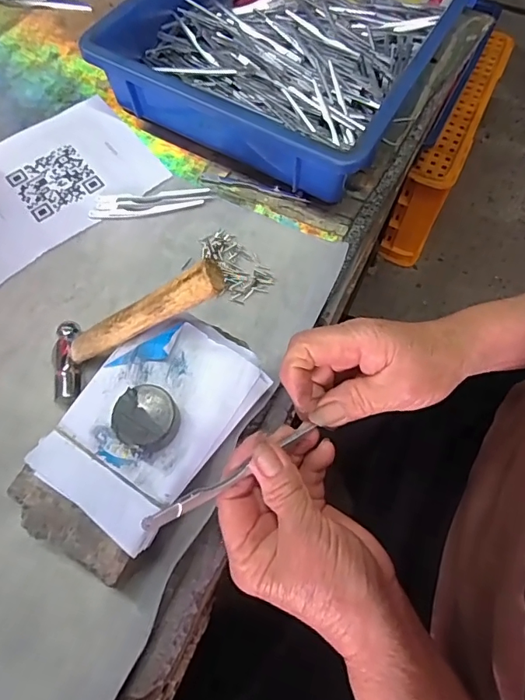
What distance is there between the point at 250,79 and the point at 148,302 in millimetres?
267

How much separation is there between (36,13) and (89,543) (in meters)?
0.571

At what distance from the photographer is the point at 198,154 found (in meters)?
0.456

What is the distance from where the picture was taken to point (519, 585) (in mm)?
246

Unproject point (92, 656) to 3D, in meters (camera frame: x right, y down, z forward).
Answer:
(-0.099, 0.174, 0.314)

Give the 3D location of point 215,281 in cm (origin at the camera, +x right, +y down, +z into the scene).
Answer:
(-2.9, -4.5, 29.8)

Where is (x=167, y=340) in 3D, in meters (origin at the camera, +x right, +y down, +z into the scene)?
(-0.065, -0.011, 0.336)

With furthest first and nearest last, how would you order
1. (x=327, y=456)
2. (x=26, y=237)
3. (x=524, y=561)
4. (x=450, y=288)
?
(x=450, y=288) > (x=26, y=237) > (x=327, y=456) > (x=524, y=561)

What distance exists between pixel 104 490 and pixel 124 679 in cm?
10.3

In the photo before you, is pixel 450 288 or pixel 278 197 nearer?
pixel 278 197

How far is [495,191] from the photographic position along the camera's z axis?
1058mm

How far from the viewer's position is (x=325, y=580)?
0.249 m

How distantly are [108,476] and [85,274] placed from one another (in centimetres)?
17.6

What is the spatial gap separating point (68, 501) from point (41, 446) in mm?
40

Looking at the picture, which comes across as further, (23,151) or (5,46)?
(5,46)

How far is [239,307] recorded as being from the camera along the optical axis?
0.397 metres

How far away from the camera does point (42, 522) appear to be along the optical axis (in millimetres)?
306

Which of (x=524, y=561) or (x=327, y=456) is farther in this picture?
(x=327, y=456)

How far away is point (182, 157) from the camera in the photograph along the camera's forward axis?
17.92 inches

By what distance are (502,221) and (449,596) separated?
948mm

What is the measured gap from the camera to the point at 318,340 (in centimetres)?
27.0

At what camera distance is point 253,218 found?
1.391ft

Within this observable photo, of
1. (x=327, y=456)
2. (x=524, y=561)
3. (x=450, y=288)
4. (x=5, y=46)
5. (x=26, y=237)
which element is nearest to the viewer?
(x=524, y=561)
